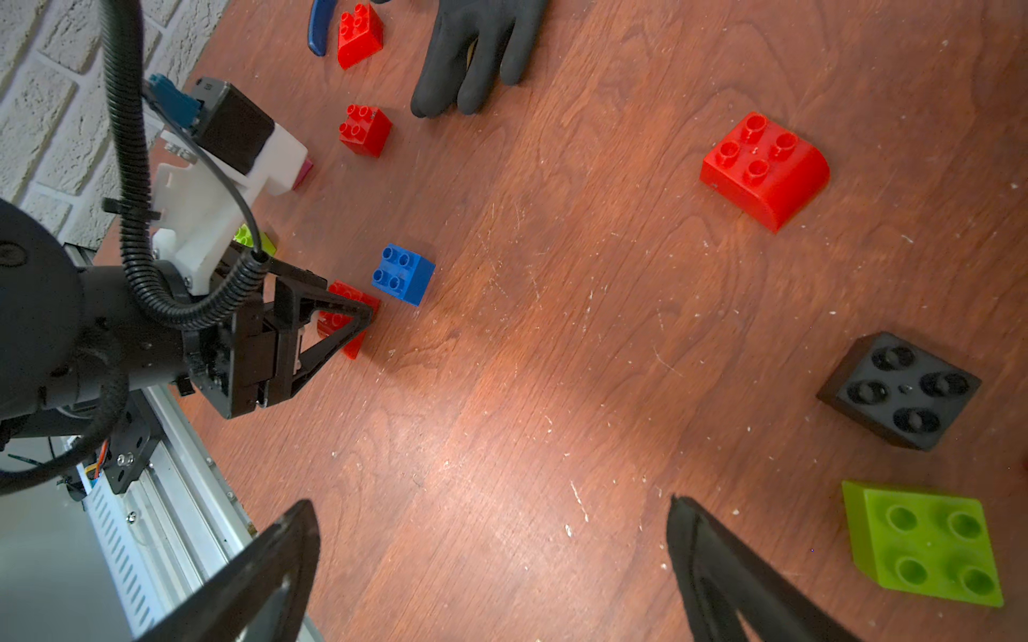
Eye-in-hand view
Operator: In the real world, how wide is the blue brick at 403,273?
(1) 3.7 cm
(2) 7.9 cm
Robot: 1
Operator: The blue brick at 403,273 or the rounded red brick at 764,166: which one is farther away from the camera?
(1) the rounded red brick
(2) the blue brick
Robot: 2
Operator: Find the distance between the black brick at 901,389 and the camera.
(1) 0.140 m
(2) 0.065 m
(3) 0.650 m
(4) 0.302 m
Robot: 1
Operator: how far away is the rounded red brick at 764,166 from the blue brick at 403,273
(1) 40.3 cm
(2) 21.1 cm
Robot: 2
